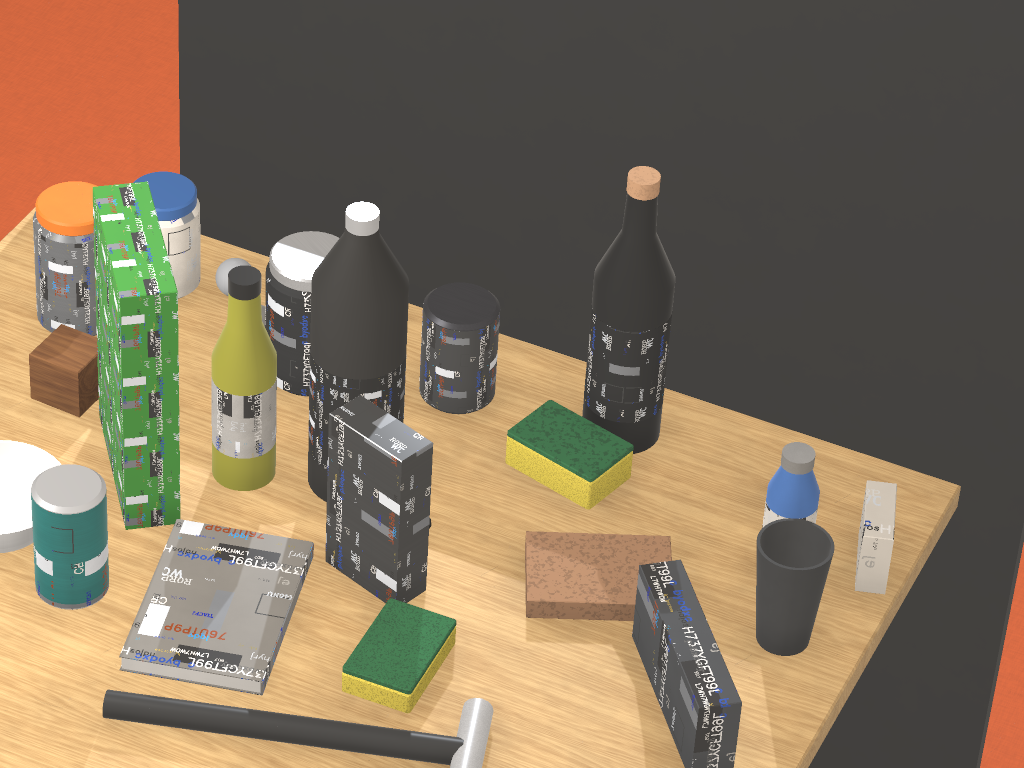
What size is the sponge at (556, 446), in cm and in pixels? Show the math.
Real size ≈ 11.4 cm
Edge pixels: (516, 424), (621, 483)
Size in pixels = sqrt((621 - 516)^2 + (483 - 424)^2) = 120 px
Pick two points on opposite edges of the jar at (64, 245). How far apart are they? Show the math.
Real size ≈ 13.9 cm
Edge pixels: (64, 182), (65, 324)
Size in pixels = sqrt((65 - 64)^2 + (324 - 182)^2) = 142 px
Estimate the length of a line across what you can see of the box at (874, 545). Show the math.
Real size ≈ 10.3 cm
Edge pixels: (869, 592), (883, 482)
Size in pixels = sqrt((883 - 869)^2 + (592 - 482)^2) = 111 px
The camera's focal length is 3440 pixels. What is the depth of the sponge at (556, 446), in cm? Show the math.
Distance from the camera = focal length * real size / size in pixels = 3440 * 11.4 / 120 = 326.8 cm
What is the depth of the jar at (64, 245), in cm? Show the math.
Distance from the camera = focal length * real size / size in pixels = 3440 * 13.9 / 142 = 336.7 cm
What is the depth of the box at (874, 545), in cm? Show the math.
Distance from the camera = focal length * real size / size in pixels = 3440 * 10.3 / 111 = 319.2 cm
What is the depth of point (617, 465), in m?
3.23
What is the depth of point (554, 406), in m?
3.27
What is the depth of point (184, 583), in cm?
309.0
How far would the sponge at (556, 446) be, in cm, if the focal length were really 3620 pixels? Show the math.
Distance from the camera = focal length * real size / size in pixels = 3620 * 11.4 / 120 = 343.9 cm
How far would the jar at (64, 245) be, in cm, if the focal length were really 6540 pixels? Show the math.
Distance from the camera = focal length * real size / size in pixels = 6540 * 13.9 / 142 = 640.2 cm
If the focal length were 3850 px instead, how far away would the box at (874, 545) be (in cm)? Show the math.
Distance from the camera = focal length * real size / size in pixels = 3850 * 10.3 / 111 = 357.3 cm
